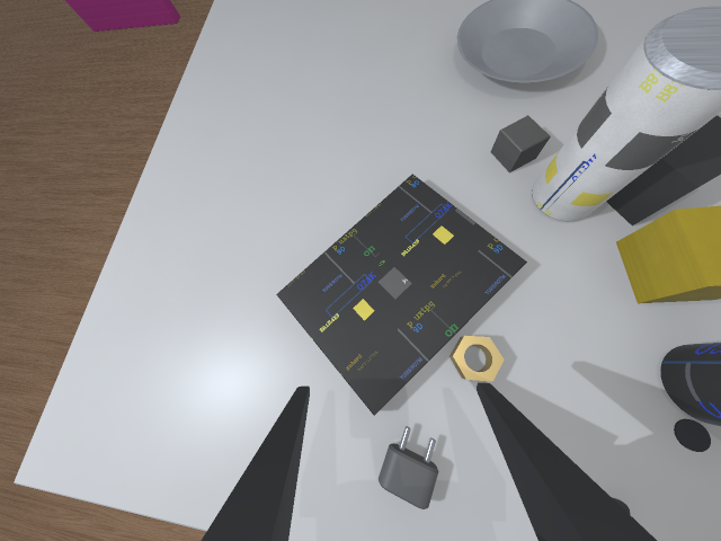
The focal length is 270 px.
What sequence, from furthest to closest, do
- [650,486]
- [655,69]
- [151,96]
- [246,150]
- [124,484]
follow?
1. [151,96]
2. [246,150]
3. [124,484]
4. [650,486]
5. [655,69]

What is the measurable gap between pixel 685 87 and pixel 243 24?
51.3 cm

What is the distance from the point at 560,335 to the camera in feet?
0.718

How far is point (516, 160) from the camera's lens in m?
0.252

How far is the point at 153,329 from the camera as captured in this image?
270mm

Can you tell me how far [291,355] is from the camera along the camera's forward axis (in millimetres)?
243

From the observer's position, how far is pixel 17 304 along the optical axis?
1227 millimetres

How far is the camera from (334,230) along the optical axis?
0.277 m

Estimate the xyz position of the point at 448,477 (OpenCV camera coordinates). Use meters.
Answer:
(0.065, 0.151, 0.200)

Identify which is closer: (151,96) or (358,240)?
(358,240)

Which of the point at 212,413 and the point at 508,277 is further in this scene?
the point at 212,413

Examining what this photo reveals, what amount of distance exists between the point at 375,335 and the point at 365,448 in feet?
0.287

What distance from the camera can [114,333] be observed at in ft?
0.903

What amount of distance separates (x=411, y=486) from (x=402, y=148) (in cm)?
30.1

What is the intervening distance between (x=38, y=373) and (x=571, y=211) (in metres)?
1.781

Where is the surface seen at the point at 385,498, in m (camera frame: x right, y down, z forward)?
(0.019, 0.168, 0.201)

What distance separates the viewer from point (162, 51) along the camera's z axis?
1677 millimetres
